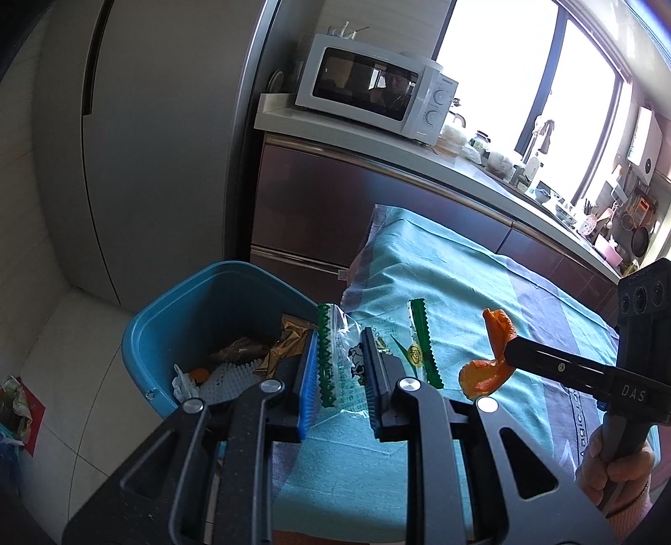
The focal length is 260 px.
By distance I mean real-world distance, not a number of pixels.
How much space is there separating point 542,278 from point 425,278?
35.0 cm

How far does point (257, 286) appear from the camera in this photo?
30.9 cm

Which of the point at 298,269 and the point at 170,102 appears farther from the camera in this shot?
the point at 298,269

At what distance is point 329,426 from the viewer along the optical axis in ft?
0.471

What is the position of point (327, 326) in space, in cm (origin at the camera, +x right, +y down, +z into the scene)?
(-0.5, 2.6, 11.9)

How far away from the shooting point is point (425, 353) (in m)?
0.131

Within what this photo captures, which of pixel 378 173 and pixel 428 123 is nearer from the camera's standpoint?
pixel 378 173

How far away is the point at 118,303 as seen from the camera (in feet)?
2.536

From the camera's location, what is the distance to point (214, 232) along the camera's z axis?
1.882ft

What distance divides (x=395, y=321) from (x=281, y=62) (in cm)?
69.1

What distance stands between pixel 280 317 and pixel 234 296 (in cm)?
6.7

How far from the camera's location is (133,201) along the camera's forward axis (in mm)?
508

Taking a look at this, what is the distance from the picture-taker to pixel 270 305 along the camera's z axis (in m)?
0.312

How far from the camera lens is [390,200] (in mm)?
609

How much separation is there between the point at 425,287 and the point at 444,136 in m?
0.745

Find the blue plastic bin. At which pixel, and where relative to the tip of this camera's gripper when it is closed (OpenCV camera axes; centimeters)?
[167,323], offset (-19.3, 2.5, 11.1)

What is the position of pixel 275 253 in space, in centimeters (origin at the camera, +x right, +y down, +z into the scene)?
(-18.1, -5.0, 72.5)

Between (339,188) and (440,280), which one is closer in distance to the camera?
(440,280)
